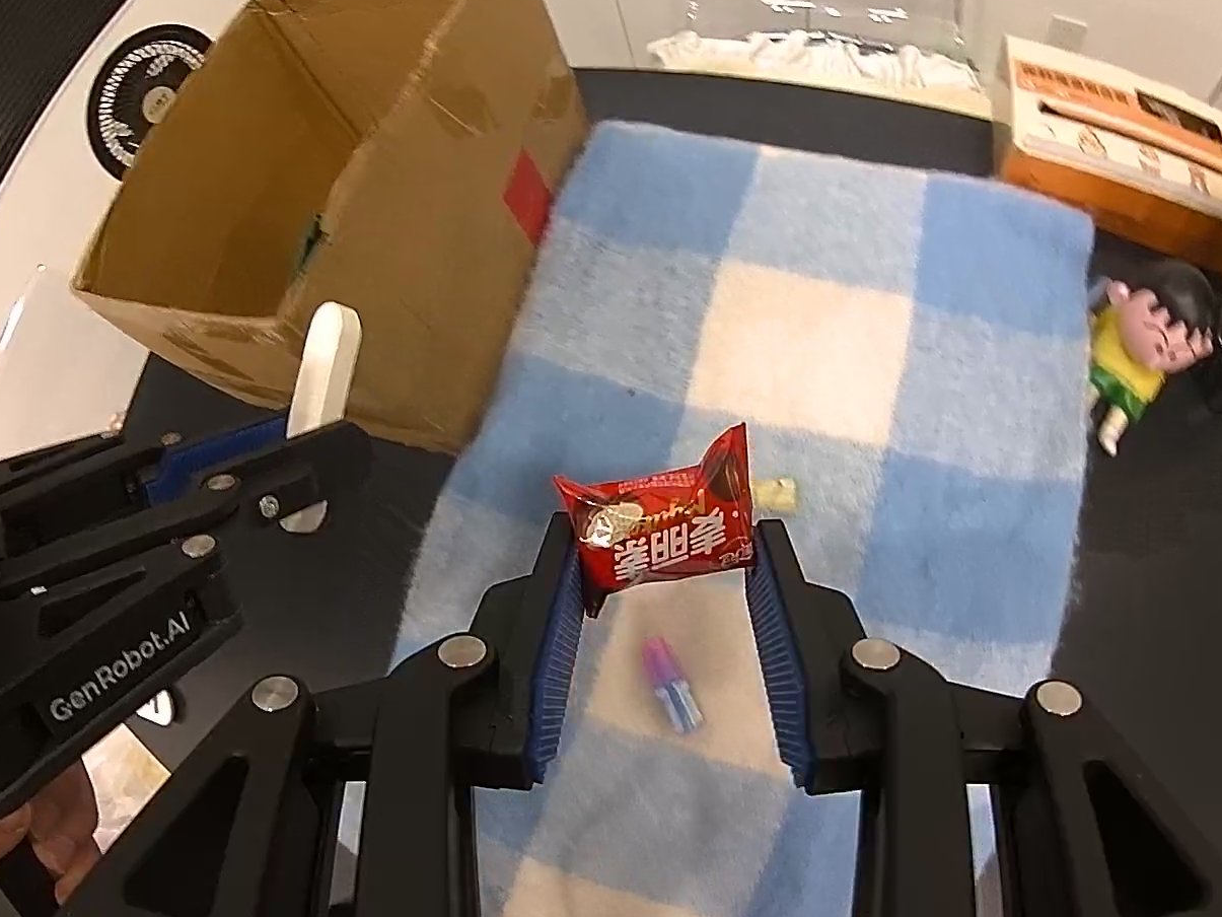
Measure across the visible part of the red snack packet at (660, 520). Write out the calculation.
Physical size ≈ 3.3 cm
Endpoints: (578, 544), (751, 495)
Apparent size = √((751 - 578)² + (544 - 495)²) = 180 px
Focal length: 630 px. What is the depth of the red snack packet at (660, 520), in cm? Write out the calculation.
Depth = focal length × physical size / apparent size = 630 × 3.3 / 180 = 11.6 cm
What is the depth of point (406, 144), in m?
0.27
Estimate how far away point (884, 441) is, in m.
0.36
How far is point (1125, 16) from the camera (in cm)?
84.9
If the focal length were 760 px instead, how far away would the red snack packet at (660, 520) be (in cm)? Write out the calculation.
Depth = focal length × physical size / apparent size = 760 × 3.3 / 180 = 13.9 cm
